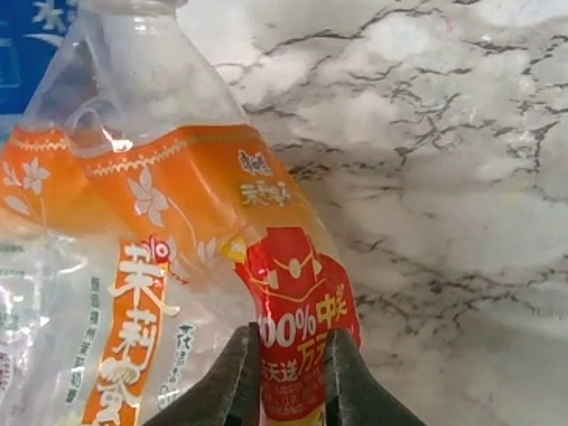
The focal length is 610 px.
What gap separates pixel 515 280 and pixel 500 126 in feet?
0.148

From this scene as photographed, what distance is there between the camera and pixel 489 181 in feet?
0.581

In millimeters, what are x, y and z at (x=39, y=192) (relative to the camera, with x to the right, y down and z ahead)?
(-69, -6, 178)

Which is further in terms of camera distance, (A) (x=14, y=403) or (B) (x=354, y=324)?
(A) (x=14, y=403)

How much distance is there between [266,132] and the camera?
0.220m

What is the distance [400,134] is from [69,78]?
97mm

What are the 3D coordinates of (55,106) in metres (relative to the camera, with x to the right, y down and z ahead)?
(-0.061, -0.028, 0.169)

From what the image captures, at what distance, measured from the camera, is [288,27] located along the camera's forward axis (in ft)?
0.701

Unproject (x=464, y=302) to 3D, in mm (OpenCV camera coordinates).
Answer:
(55, 27, 183)

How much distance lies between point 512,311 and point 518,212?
0.097 ft

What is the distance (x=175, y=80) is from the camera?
155 millimetres

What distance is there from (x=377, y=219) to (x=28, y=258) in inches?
4.25

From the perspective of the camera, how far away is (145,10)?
0.162 m

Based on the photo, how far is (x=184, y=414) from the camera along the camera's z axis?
0.091 meters

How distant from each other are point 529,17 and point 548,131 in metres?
0.032

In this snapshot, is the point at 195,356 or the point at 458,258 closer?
the point at 195,356

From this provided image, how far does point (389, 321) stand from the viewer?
0.645ft

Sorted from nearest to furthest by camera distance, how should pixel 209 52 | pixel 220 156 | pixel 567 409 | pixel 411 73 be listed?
pixel 220 156 < pixel 567 409 < pixel 411 73 < pixel 209 52

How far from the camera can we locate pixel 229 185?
0.452ft

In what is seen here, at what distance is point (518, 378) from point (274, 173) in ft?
0.317

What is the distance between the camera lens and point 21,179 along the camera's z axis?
180 millimetres

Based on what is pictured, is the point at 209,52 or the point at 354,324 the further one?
the point at 209,52

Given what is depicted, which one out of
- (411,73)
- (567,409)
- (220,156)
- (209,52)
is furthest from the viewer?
(209,52)
